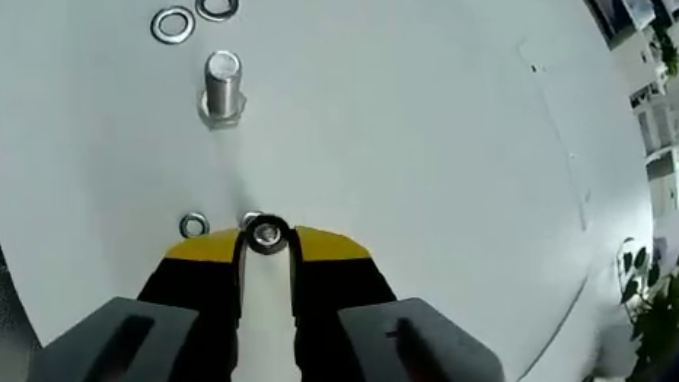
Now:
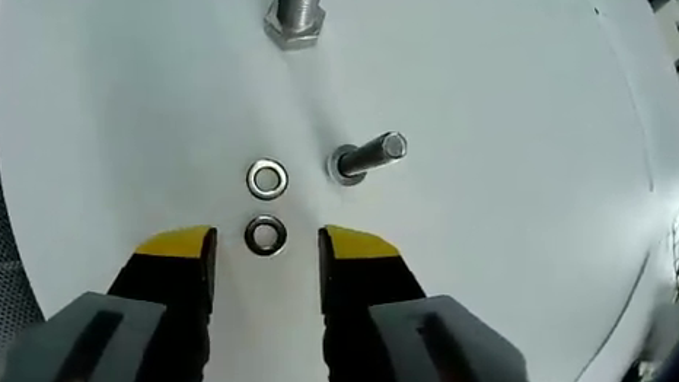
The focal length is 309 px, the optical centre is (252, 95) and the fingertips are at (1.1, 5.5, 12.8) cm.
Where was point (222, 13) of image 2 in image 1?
[165, 93]
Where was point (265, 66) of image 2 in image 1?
[196, 141]
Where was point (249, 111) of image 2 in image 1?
[183, 176]
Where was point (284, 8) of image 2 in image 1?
[212, 99]
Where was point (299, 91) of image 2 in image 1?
[222, 162]
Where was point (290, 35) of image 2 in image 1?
[217, 120]
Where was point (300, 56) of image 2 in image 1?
[226, 134]
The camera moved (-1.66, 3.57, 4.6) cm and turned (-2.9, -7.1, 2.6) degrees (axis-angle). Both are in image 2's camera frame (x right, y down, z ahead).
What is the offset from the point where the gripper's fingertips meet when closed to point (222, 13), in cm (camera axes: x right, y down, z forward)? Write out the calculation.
Match in image 1: (165, 93)
Lens distortion: small
With the camera's turn undone = (165, 93) rotated by (2.9, 7.1, -2.6) degrees = (205, 81)
Disparity in y = 81 - 13 = 68 px
Pixels from centre = 81 - 95 = -14 px
Depth = (focal length * move down - pixels from centre * move ahead) / disparity = (309 * 3.57 - (-14) * 4.6) / 68 = (1103.13 - (-64.4)) / 68 = 1167.53 / 68 = 17.2 cm
Right of the camera = (x - centre x) * depth / focal length = (222 - 252) * 17.2 / 309 = -1.7 cm
Down from the camera = (y - centre y) * depth / focal length = (13 - 95) * 17.2 / 309 = -4.6 cm
Offset = (right, down, depth) - fingertips = (-1.7, -4.6, 17.2) - (1.1, 5.5, 12.8) = (-2.8, -10.1, 4.4) cm
If I closed now, would that point be between the fingertips? no
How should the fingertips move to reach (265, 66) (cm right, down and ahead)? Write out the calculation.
Match in image 1: (196, 141)
Lens distortion: small
With the camera's turn undone = (196, 141) rotated by (2.9, 7.1, -2.6) degrees = (237, 126)
Disparity in y = 126 - 66 = 60 px
Pixels from centre = 126 - 95 = 31 px
Depth = (focal length * move down - pixels from centre * move ahead) / disparity = (309 * 3.57 - 31 * 4.6) / 60 = (1103.13 - 142.6) / 60 = 960.53 / 60 = 16.0 cm
Right of the camera = (x - centre x) * depth / focal length = (265 - 252) * 16.0 / 309 = 0.7 cm
Down from the camera = (y - centre y) * depth / focal length = (66 - 95) * 16.0 / 309 = -1.5 cm
Offset = (right, down, depth) - fingertips = (0.7, -1.5, 16.0) - (1.1, 5.5, 12.8) = (-0.4, -7.0, 3.2) cm
If I closed now, would that point be between the fingertips? no
